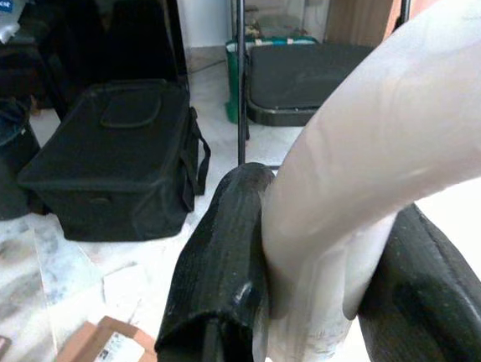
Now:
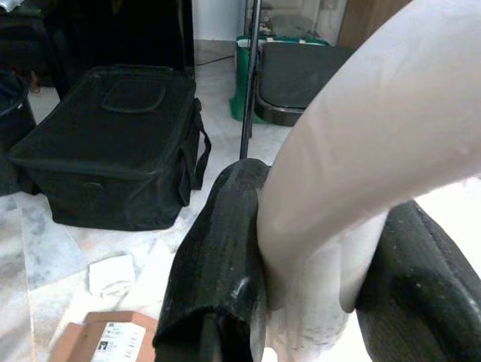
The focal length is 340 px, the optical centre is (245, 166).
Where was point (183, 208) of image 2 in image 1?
[188, 214]
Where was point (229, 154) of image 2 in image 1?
[228, 157]
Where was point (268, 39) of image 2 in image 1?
[256, 42]
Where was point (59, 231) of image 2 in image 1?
[71, 248]
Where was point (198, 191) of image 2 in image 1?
[201, 197]
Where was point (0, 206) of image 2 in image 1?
[13, 228]
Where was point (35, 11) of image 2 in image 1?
[29, 39]
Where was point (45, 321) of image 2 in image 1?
[66, 334]
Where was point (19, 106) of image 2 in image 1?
[22, 131]
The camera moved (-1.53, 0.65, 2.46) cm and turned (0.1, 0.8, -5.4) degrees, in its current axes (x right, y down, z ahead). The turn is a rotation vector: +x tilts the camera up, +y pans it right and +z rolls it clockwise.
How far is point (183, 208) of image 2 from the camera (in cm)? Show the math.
Match in image 1: (188, 214)
Lens distortion: small
With the camera's turn undone = (188, 214) rotated by (-0.1, -0.8, 5.4) degrees = (179, 209)
Parallax in x = 179 - 183 = -4 px, too small to triangulate
Depth by eye ≈ 94.8 cm
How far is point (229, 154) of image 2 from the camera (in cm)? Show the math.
Match in image 1: (228, 157)
Lens distortion: small
With the camera's turn undone = (228, 157) rotated by (-0.1, -0.8, 5.4) degrees = (224, 156)
Parallax in x = 224 - 229 = -5 px, too small to triangulate
Depth by eye ≈ 110.7 cm
